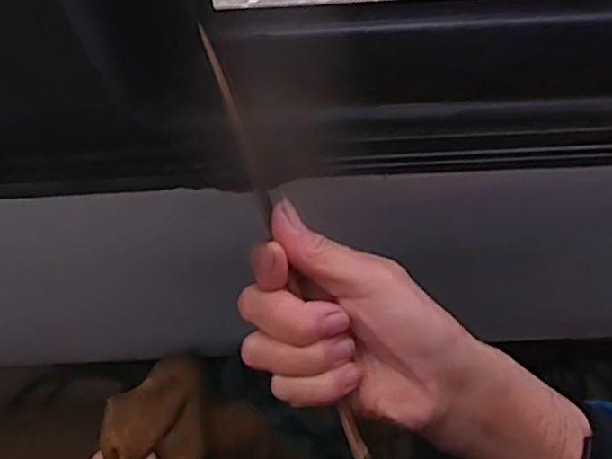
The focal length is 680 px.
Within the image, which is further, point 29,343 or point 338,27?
point 29,343

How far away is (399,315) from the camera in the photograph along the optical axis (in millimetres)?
301

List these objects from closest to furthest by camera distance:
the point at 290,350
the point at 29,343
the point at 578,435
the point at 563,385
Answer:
the point at 290,350
the point at 578,435
the point at 563,385
the point at 29,343

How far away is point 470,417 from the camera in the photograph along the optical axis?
318mm

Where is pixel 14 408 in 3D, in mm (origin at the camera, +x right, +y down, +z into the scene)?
(-661, 406, 1505)

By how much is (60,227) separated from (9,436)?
20.35 inches

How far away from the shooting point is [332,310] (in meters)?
0.30

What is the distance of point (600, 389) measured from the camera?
4.674 feet

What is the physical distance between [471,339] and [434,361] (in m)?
0.02

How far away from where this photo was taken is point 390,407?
0.31 metres

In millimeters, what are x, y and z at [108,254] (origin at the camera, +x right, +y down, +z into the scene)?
(-515, 66, 1737)

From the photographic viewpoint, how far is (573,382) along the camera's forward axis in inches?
56.13

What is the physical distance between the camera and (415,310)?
0.30 metres

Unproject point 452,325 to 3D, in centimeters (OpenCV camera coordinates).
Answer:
(6.6, 4.4, 31.0)

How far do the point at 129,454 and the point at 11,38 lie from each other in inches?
9.02

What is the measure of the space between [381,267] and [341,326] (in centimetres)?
3.3

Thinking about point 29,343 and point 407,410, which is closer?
point 407,410

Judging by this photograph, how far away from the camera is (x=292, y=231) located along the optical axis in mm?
306

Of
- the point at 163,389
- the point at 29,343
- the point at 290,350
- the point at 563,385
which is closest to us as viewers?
the point at 290,350

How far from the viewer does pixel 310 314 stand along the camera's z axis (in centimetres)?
30.1

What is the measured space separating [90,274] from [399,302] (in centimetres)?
154.8

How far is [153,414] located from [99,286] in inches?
56.07

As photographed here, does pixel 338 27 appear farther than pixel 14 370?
No
